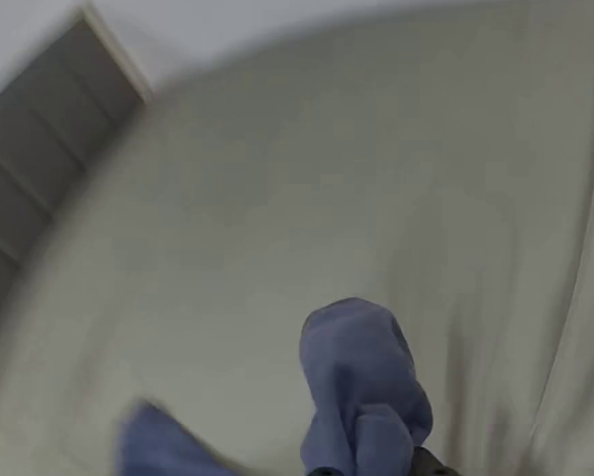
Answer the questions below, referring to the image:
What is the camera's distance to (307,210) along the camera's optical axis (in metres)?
0.39

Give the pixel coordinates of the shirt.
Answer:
(358,387)

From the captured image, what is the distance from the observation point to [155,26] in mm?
984

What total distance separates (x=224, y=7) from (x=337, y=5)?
292 mm

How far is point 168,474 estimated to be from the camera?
27.4cm

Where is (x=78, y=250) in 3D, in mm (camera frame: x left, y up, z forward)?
(389, -11, 627)

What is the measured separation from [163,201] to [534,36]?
563 millimetres

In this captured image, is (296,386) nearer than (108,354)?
Yes

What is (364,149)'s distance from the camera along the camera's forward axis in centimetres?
40.3

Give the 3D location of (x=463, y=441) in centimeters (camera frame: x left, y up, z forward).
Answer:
(-9.8, -12.4, 19.7)

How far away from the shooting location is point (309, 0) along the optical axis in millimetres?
800

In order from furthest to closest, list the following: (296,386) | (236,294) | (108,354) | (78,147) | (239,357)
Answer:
(78,147)
(108,354)
(236,294)
(239,357)
(296,386)

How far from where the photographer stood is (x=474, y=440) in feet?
0.64

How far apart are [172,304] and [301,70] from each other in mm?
420

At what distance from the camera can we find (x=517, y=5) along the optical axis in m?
0.49

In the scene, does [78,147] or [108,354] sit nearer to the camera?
[108,354]

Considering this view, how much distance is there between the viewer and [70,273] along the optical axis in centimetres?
59.4

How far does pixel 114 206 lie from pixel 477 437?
25.44 inches
